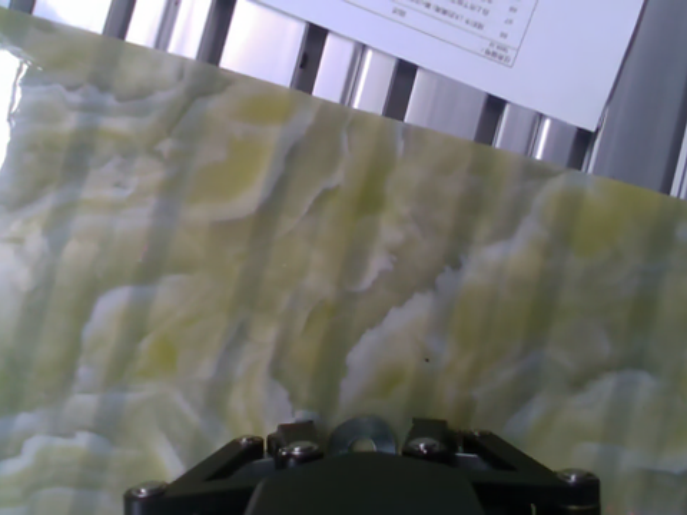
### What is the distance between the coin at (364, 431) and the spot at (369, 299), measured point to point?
5.3 cm.

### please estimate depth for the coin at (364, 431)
26.1 cm.

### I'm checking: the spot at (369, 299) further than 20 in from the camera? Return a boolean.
False

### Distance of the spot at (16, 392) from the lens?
26.5 cm.

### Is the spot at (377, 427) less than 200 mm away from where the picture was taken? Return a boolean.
False

